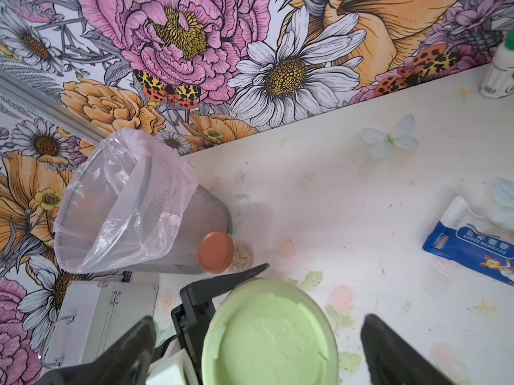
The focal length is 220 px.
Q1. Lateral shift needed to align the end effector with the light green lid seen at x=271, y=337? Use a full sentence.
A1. Taken left-right from the claw, the light green lid seen at x=271, y=337 is located 0.8 cm right.

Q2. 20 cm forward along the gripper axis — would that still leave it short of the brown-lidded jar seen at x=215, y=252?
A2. yes

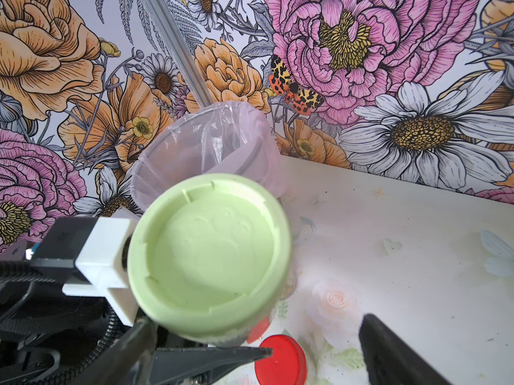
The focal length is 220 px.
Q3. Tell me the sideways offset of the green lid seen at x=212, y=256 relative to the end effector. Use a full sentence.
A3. Laterally, the green lid seen at x=212, y=256 lies away from the gripper tips by 2.4 cm left.

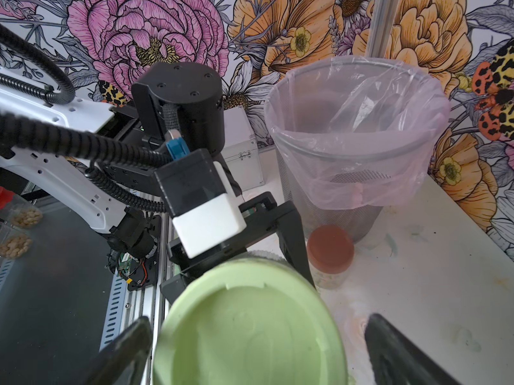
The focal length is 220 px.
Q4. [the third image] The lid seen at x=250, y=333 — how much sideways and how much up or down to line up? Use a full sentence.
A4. Before approaching the lid seen at x=250, y=333, the arm must first move 0.5 cm left and 0.8 cm down.

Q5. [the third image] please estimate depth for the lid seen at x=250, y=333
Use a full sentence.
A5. The distance from the camera to the lid seen at x=250, y=333 is 10.0 cm.

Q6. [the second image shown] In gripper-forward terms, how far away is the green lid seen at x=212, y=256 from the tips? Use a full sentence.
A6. The remaining forward travel before the fingers are even with the green lid seen at x=212, y=256 is 2.3 cm.

